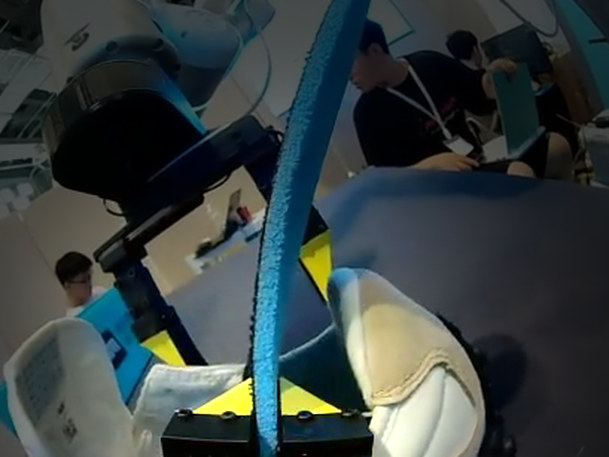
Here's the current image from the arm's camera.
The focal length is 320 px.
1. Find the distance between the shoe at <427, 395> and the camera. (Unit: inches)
I'd estimate 3.0 inches.
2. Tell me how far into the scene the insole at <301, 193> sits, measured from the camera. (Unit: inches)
It's 2.8 inches away.
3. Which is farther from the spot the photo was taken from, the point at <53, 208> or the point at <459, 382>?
It would be the point at <53, 208>.
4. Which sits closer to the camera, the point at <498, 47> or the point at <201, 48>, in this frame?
It looks like the point at <201, 48> is nearer.
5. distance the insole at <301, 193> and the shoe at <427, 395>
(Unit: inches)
About 2.6 inches, straight-line.
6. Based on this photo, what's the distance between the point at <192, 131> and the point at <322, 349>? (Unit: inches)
It comes to 6.9 inches.
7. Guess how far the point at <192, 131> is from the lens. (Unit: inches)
Maybe 6.1 inches.
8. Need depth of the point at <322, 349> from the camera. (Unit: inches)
I'd say 8.9 inches.
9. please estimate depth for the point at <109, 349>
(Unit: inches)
About 15.6 inches.
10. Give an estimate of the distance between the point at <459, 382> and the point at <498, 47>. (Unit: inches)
Roughly 102.8 inches.
